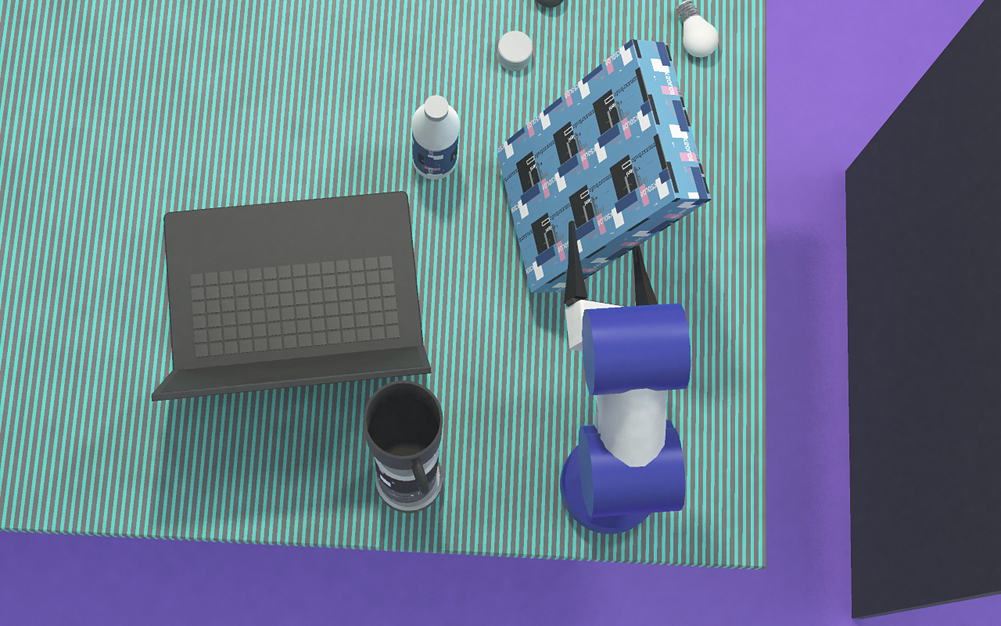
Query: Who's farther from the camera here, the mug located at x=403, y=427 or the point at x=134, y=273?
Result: the point at x=134, y=273
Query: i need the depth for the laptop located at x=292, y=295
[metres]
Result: 1.94 meters
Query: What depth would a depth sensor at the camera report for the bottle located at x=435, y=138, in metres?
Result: 1.87 meters
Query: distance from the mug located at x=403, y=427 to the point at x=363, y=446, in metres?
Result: 0.27 meters
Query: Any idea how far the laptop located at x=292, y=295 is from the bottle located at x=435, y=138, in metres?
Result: 0.28 meters
